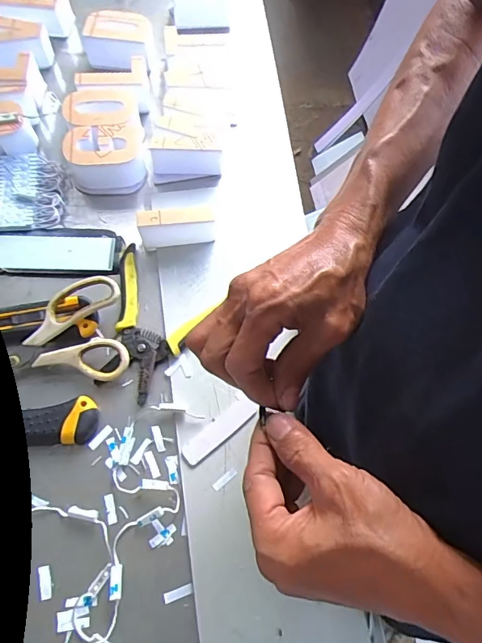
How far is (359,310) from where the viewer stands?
287 millimetres

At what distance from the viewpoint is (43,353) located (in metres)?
0.453

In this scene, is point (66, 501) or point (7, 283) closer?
point (66, 501)

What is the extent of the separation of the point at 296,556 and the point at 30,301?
15.30 inches

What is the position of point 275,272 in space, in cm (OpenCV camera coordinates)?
(2.1, -3.0, 27.8)

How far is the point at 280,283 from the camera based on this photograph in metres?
0.269

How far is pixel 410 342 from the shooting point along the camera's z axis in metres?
0.252

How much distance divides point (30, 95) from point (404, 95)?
45.0 centimetres

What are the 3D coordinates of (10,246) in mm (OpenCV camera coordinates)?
(-252, -83, 506)

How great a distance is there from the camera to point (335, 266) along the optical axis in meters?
0.276

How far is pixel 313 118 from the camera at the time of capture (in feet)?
5.282

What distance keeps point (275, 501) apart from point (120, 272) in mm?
325

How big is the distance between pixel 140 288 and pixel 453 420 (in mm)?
354

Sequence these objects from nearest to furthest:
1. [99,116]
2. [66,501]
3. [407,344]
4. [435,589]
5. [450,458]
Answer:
1. [435,589]
2. [450,458]
3. [407,344]
4. [66,501]
5. [99,116]

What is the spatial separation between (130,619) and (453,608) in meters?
0.280

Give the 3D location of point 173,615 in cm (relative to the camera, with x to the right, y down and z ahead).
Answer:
(-5.6, 24.5, 38.7)

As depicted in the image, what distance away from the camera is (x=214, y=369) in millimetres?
290

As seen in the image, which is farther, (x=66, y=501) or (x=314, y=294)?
(x=66, y=501)

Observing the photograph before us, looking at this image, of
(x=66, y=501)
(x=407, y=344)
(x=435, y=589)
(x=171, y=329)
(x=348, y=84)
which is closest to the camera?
(x=435, y=589)

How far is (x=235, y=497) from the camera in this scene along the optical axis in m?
0.422

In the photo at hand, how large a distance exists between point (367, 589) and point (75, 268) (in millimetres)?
414

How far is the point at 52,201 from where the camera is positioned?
0.529 m

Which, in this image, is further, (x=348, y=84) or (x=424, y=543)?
(x=348, y=84)
